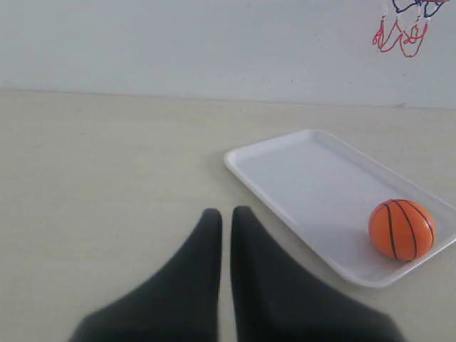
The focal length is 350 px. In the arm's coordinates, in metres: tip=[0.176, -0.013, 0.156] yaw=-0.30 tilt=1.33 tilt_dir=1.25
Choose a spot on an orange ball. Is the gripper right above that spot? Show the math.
Orange ball: pixel (402, 229)
Going straight down, the gripper lands: below the image
Error right in the image ~ 0.178 m
Error up in the image ~ 0.160 m
Image right, in the arm's axes = (cos(yaw), sin(yaw)) = (cos(-0.30), sin(-0.30)) = (0.955, -0.296)
Image up, in the arm's axes = (-sin(yaw), cos(yaw)) = (0.296, 0.955)
Move = error right * image right + error up * image up = 0.178 * (0.955, -0.296) + 0.160 * (0.296, 0.955) = (0.217, 0.100) m
Goal = tip + move = (0.176, -0.013) + (0.217, 0.100) = (0.393, 0.087) m
Distance to move = sqrt(0.217**2 + 0.100**2) = 0.239 m
Lined up (within 0.02 m)? 0.239 >= 0.02, so no
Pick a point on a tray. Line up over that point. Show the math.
Tray: pixel (306, 182)
Going straight down, the gripper lands: below the image
Error right in the image ~ 0.122 m
Error up in the image ~ 0.293 m
Image right, in the arm's axes = (cos(yaw), sin(yaw)) = (cos(-0.30), sin(-0.30)) = (0.955, -0.296)
Image up, in the arm's axes = (-sin(yaw), cos(yaw)) = (0.296, 0.955)
Move = error right * image right + error up * image up = 0.122 * (0.955, -0.296) + 0.293 * (0.296, 0.955) = (0.203, 0.244) m
Goal = tip + move = (0.176, -0.013) + (0.203, 0.244) = (0.379, 0.231) m
Distance to move = sqrt(0.203**2 + 0.244**2) = 0.317 m
Lined up before moving (within 0.02 m)? 0.317 >= 0.02, so no
